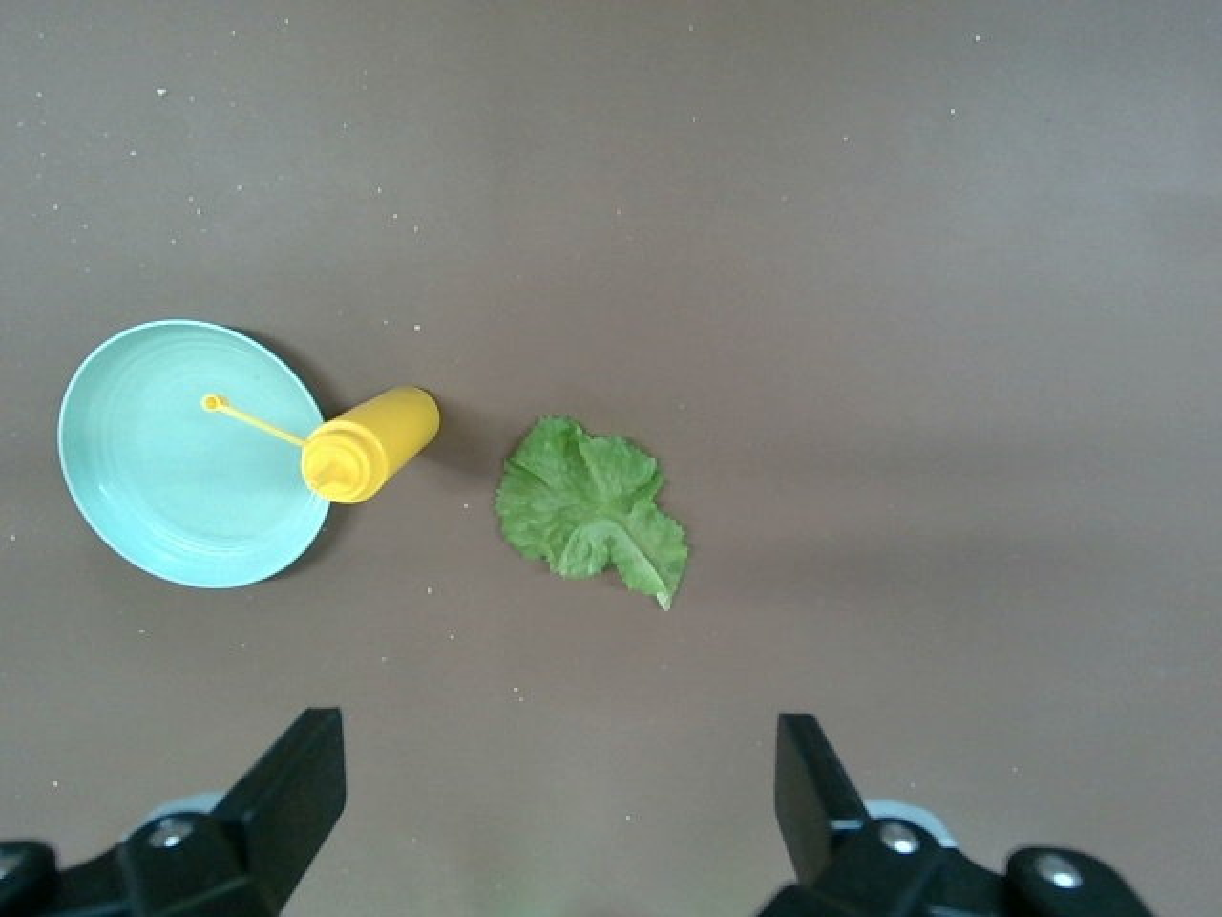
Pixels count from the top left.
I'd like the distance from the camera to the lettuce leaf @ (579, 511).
It's 55 cm away.
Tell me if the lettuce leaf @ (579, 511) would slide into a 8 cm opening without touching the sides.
No
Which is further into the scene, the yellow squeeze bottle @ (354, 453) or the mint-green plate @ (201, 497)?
The mint-green plate is the more distant one.
